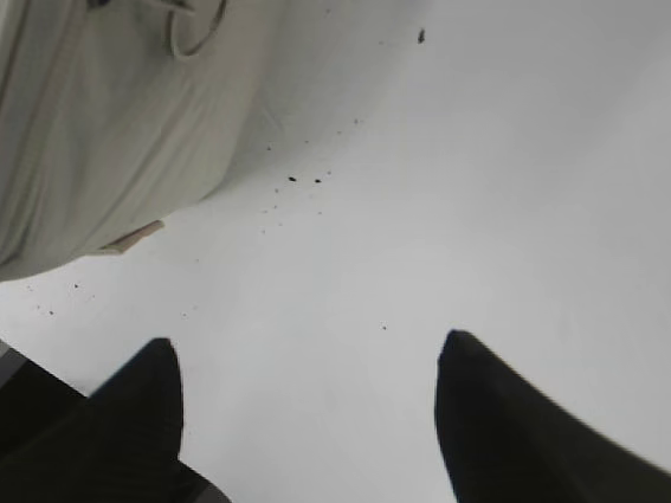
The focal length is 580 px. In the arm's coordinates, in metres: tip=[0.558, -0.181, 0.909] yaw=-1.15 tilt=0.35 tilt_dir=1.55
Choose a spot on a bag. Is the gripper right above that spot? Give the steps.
Bag: at (90, 116)
Going straight down, the gripper lands at: (399, 243)
Gap right in the picture ~ -0.066 m
Gap up in the picture ~ 0.051 m
Picture right, in the arm's axes = (cos(yaw), sin(yaw)) = (cos(-1.15), sin(-1.15)) = (0.408, -0.913)
Picture up, in the arm's axes = (-sin(yaw), cos(yaw)) = (0.913, 0.408)
Move = gap right * picture right + gap up * picture up = -0.066 * (0.408, -0.913) + 0.051 * (0.913, 0.408) = (0.020, 0.081) m
Target = tip + move = (0.558, -0.181) + (0.020, 0.081) = (0.578, -0.100) m
Length of the move = sqrt(0.020**2 + 0.081**2) = 0.083 m
Lined up (within 0.02 m)? 0.083 >= 0.02, so no
